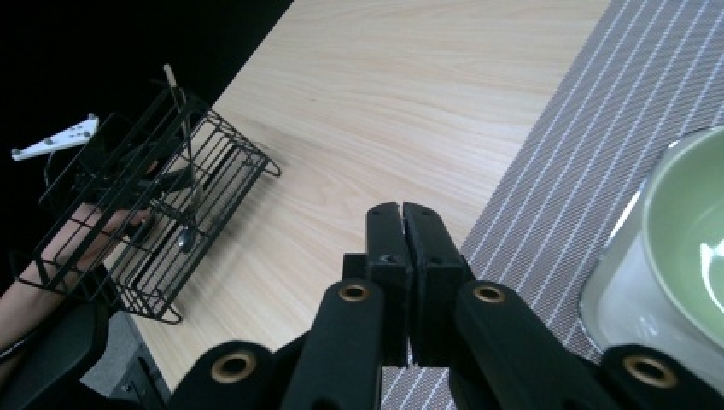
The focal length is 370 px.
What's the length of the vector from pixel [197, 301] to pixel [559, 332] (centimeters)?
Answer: about 35.0 cm
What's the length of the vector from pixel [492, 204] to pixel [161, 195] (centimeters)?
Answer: about 37.9 cm
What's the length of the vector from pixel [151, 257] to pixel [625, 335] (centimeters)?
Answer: about 50.8 cm
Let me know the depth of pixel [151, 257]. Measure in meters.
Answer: about 0.486 m
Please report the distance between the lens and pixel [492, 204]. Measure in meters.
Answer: about 0.282 m
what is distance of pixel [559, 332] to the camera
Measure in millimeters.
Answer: about 221 mm
